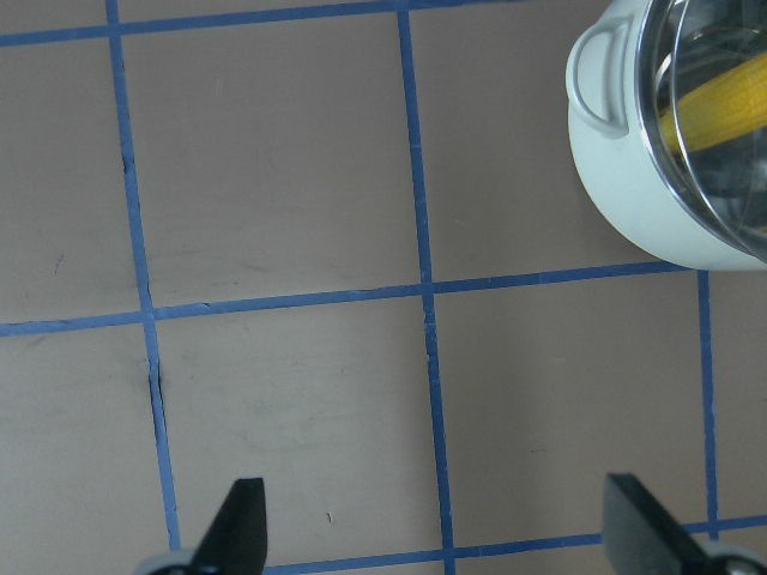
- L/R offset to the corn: right: 8.7 in
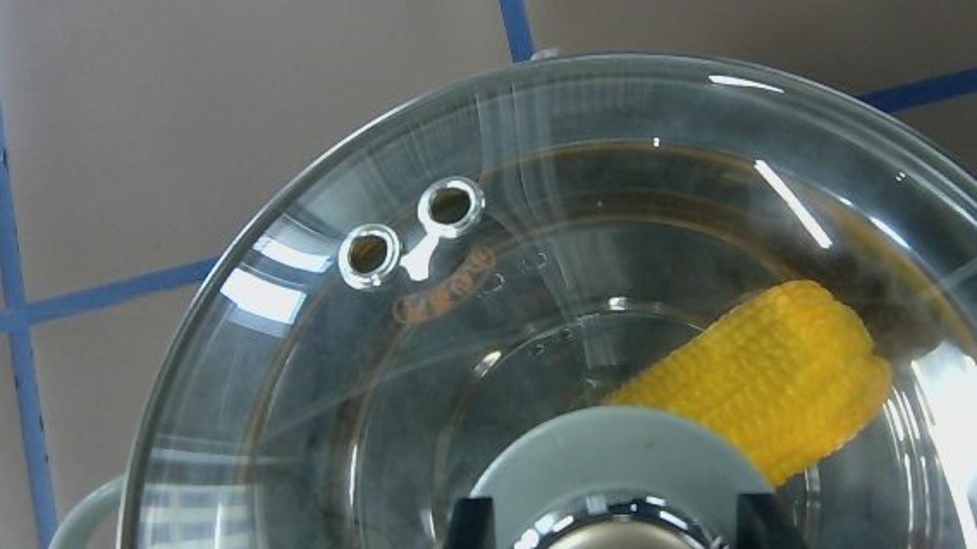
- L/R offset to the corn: right: 2.0 in
